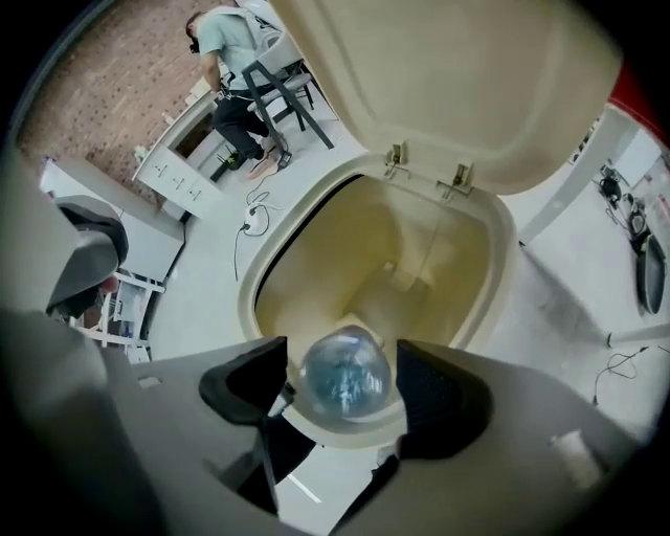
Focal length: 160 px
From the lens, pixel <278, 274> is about 19cm away.
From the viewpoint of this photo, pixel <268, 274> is 17cm away.
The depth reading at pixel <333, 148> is 85cm.
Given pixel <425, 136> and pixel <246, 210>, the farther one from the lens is pixel <246, 210>.
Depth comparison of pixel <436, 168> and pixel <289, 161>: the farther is pixel <289, 161>.
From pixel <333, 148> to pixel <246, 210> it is 66cm.
